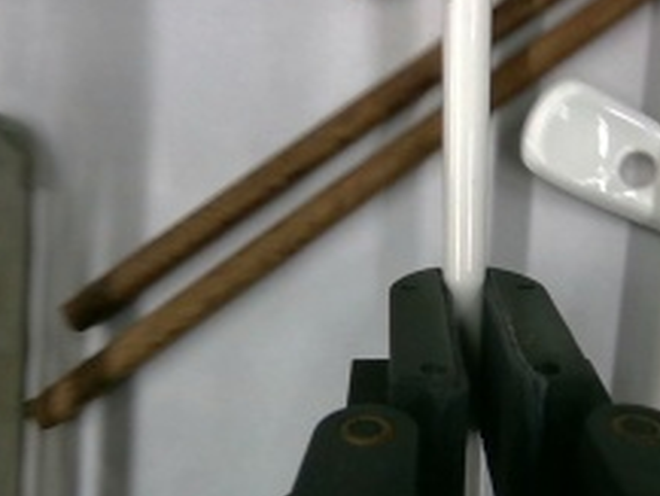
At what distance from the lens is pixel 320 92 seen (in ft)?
0.42

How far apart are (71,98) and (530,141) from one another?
0.304 feet

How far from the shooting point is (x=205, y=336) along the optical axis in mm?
135

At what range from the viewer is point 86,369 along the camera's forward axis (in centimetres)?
13.5

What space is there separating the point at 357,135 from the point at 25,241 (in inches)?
2.80

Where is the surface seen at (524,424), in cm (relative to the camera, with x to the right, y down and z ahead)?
(2.2, 2.0, 7.1)

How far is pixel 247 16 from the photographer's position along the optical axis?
0.433 feet

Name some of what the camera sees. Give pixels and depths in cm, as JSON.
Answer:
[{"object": "white chopstick", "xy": [466, 95], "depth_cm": 8.9}]

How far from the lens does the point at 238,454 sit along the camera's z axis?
0.13 m

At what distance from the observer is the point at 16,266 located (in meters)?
0.14

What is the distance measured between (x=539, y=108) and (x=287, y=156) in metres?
0.05

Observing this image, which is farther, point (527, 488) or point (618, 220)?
point (618, 220)

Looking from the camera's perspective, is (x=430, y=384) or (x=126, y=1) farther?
(x=126, y=1)

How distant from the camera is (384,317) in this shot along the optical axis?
0.12 meters

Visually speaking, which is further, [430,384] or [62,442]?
[62,442]

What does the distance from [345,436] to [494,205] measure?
2.58 inches

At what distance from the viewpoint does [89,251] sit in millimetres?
141

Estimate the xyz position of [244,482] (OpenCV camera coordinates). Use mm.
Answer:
(-17, 47, 133)
